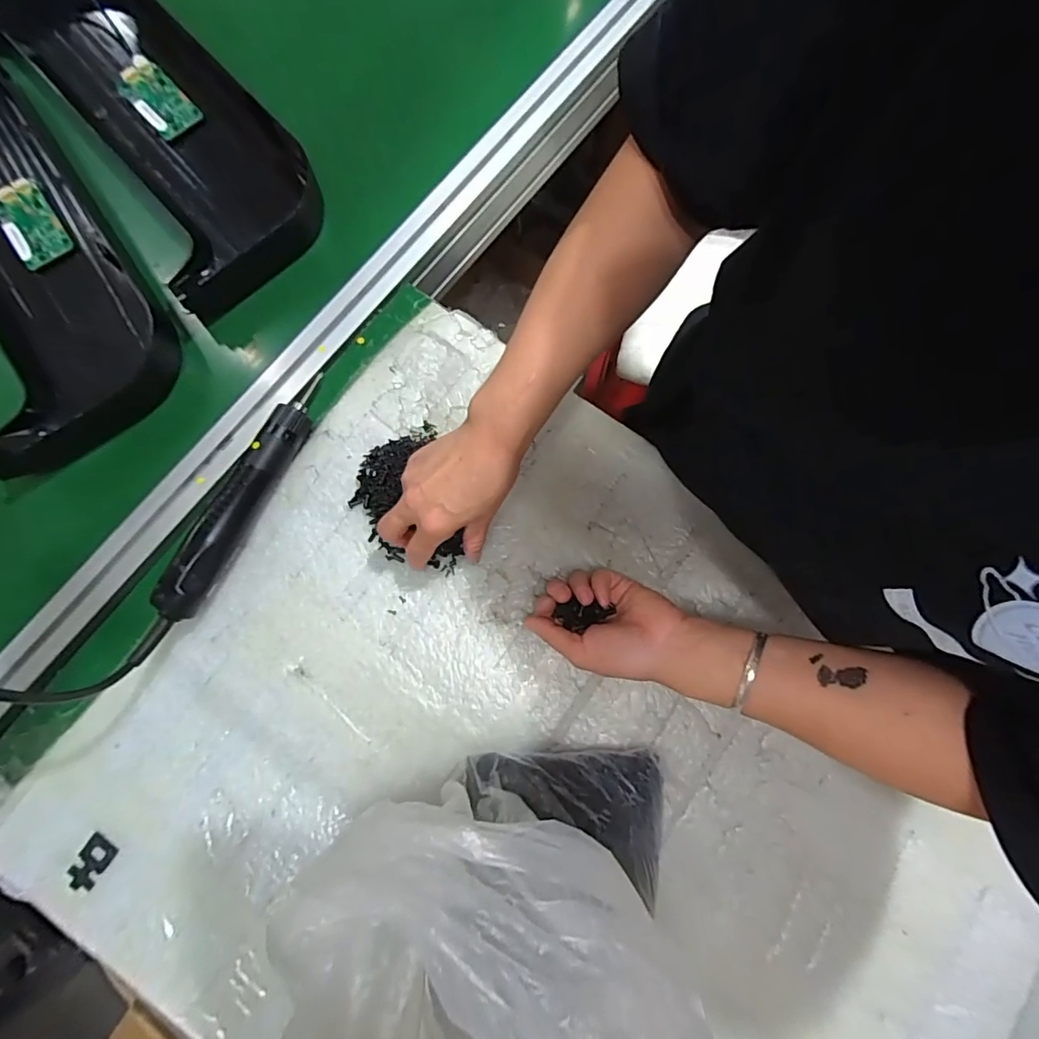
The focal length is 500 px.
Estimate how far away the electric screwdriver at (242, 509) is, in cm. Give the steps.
Edge pixels: (322, 374), (162, 619)
Real span across the view: about 25.2 cm
Span in pixels = sqrt((322 - 162)^2 + (619 - 374)^2) = 293 px
Depth = focal length * real span / span in pixels = 500 * 25.2 / 293 = 43.0 cm
